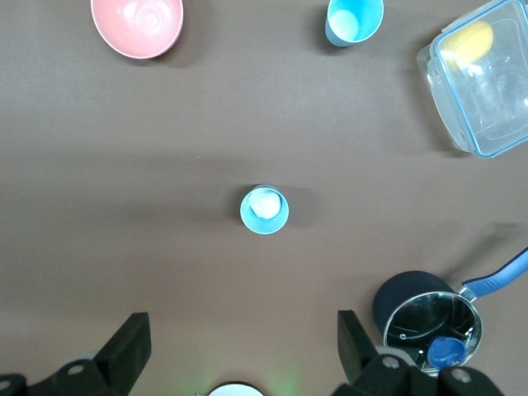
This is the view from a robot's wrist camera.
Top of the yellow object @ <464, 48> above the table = 6.5 centimeters
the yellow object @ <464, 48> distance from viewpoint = 46.8 centimeters
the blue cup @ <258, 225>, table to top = 7.0 centimeters
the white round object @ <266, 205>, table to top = 2.3 centimeters
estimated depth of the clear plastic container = 48.4 centimeters
